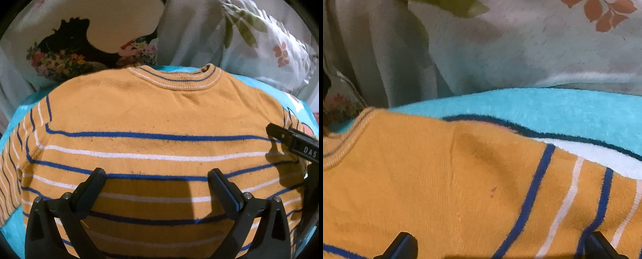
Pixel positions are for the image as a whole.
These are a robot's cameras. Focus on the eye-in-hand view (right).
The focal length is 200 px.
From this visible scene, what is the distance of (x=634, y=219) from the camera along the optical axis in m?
0.085

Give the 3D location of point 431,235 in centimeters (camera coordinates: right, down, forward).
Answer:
(-3.0, 5.8, 10.1)

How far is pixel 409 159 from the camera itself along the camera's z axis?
0.467 ft

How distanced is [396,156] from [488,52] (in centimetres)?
13.1

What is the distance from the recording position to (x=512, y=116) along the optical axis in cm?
18.5

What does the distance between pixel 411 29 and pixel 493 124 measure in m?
0.166

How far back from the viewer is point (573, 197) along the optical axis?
100 millimetres

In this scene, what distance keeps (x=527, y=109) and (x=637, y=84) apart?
0.139 meters

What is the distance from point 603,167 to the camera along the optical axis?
0.365 feet

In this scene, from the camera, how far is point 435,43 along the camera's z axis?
0.655ft

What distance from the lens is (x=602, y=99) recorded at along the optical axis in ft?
0.618

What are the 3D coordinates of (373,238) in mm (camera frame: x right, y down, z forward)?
(-71, 63, 101)

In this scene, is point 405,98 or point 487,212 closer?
point 487,212

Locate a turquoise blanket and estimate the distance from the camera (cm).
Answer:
(569, 112), 17.9 cm

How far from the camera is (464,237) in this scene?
0.325 feet

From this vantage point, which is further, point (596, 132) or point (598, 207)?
point (596, 132)

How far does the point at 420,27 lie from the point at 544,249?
0.717 ft
